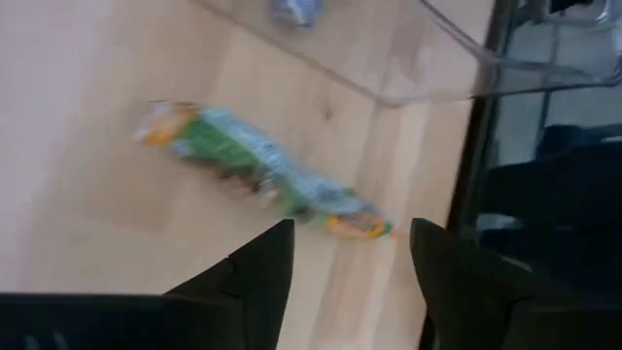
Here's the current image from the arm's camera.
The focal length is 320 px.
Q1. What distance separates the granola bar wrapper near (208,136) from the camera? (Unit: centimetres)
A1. 12.6 centimetres

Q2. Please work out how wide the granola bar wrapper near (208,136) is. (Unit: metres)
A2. 0.027 metres

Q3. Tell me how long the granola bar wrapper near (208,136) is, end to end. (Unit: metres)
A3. 0.130 metres

